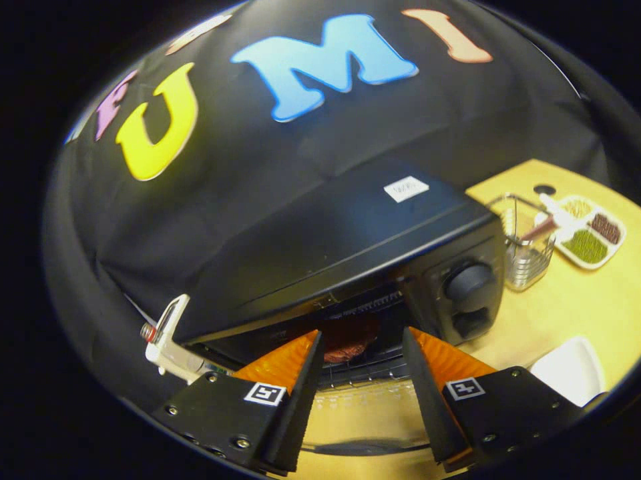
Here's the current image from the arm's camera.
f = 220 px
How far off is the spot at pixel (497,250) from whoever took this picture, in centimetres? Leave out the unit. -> 10.0
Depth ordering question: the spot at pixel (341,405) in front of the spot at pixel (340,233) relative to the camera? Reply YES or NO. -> NO
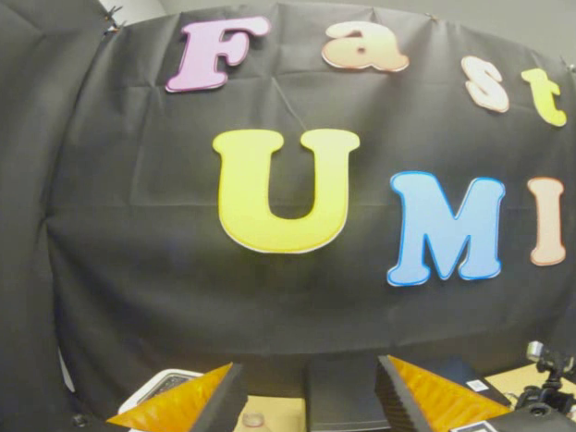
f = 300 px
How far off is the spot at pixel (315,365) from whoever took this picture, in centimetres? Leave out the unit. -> 54.5
